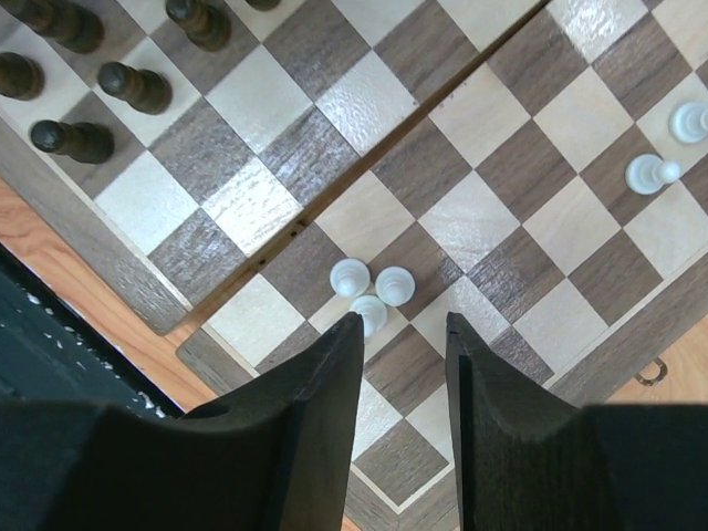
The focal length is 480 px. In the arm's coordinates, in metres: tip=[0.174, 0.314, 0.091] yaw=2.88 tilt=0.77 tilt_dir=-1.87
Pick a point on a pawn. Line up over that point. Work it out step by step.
Pawn: pixel (132, 85)
Spot straight below the gripper: (403, 300)
Offset right in the image: about -0.091 m
Offset up in the image: about 0.078 m
Image right, in the arm's axes = (cos(yaw), sin(yaw)) = (cos(2.88), sin(2.88)) = (-0.966, 0.259)
Image up, in the arm's axes = (-sin(yaw), cos(yaw)) = (-0.259, -0.966)
Move = offset right * image right + offset up * image up = -0.091 * (-0.966, 0.259) + 0.078 * (-0.259, -0.966) = (0.068, -0.099) m
Target = tip + move = (0.174, 0.314) + (0.068, -0.099) = (0.242, 0.215) m
Length of the move = sqrt(0.068^2 + (-0.099)^2) = 0.120 m
Lined up before moving (within 0.02 m)? 0.120 >= 0.02, so no
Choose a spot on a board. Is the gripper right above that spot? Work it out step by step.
Board: pixel (581, 268)
Spot straight below the gripper: (403, 300)
Offset right in the image: about 0.074 m
Offset up in the image: about 0.013 m
Image right, in the arm's axes = (cos(yaw), sin(yaw)) = (cos(2.88), sin(2.88)) = (-0.966, 0.259)
Image up, in the arm's axes = (-sin(yaw), cos(yaw)) = (-0.259, -0.966)
Move = offset right * image right + offset up * image up = 0.074 * (-0.966, 0.259) + 0.013 * (-0.259, -0.966) = (-0.075, 0.007) m
Target = tip + move = (0.174, 0.314) + (-0.075, 0.007) = (0.099, 0.321) m
Length of the move = sqrt((-0.075)^2 + 0.007^2) = 0.075 m
Lined up (within 0.02 m)? 0.075 >= 0.02, so no
